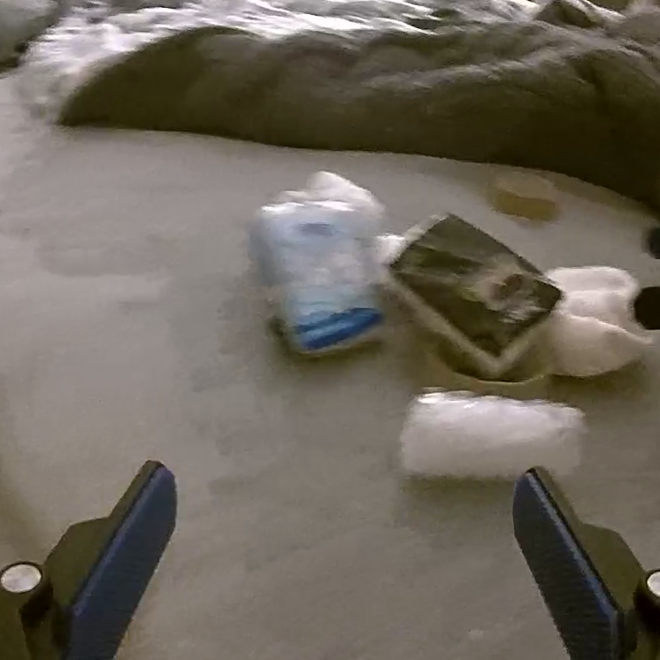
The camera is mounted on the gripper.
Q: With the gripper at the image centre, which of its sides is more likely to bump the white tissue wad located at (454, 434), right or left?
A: right
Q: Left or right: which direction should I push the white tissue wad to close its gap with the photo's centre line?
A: left
